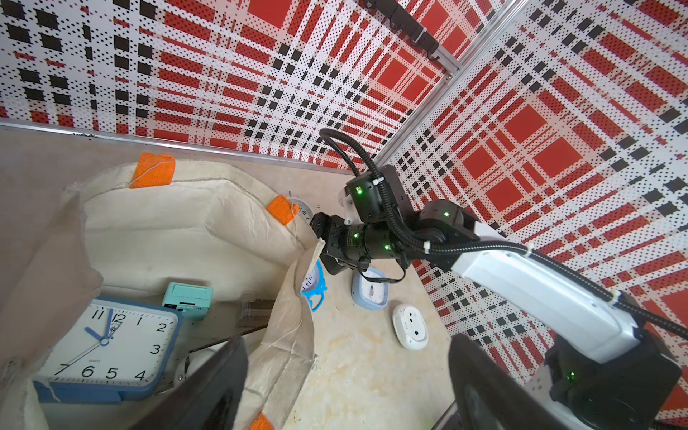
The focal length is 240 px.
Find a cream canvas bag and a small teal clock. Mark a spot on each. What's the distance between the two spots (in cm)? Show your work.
Cream canvas bag: at (194, 224), depth ≈ 35.3 cm
Small teal clock: at (187, 299), depth ≈ 35.4 cm
Difference in the image plane ≈ 10.4 cm
Depth difference = 35.4 - 35.3 = 0.1 cm
Straight-line distance = √(difference in the image plane² + depth difference²) = √(10.4² + 0.1²) = 10.4 cm
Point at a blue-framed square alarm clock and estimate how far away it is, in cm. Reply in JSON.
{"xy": [108, 350], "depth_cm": 30.2}
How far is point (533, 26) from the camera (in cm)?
61.8
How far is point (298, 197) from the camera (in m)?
0.690
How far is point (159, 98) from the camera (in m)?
0.503
